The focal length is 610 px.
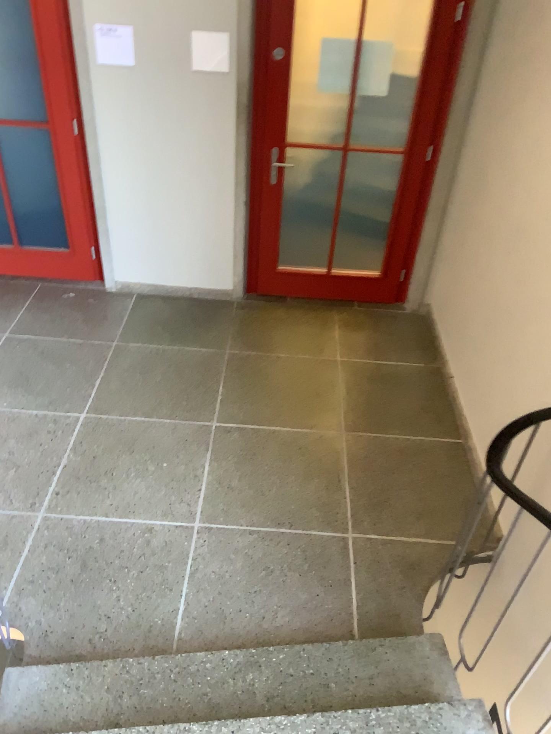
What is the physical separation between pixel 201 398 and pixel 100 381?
0.62 metres

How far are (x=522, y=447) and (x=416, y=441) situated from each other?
1.00 meters

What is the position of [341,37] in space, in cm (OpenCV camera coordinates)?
(38, -183, 344)

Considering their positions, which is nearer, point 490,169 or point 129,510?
point 129,510

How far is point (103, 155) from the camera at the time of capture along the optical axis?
384 cm

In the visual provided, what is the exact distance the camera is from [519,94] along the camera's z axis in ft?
9.61

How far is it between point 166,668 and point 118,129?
3.02 m

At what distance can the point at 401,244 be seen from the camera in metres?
4.16

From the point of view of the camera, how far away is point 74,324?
159 inches

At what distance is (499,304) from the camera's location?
3.05m

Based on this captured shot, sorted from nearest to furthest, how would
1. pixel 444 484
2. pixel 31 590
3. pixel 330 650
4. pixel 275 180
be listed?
pixel 330 650
pixel 31 590
pixel 444 484
pixel 275 180

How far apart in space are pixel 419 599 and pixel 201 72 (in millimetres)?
3023

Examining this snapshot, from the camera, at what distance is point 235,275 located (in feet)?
14.2

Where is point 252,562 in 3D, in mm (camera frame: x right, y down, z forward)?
(-97, 905, 2703)

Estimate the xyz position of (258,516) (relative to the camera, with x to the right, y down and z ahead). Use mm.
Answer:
(-77, 752, 2900)

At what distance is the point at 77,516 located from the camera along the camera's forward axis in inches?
112

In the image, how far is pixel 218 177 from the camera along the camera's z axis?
3904mm

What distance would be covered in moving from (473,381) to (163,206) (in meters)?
2.27

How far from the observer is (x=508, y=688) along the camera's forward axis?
2730 mm

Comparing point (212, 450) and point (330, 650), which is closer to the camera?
point (330, 650)

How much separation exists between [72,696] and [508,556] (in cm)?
184

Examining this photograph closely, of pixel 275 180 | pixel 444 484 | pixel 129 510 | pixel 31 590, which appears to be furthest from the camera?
pixel 275 180

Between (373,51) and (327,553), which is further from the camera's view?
(373,51)
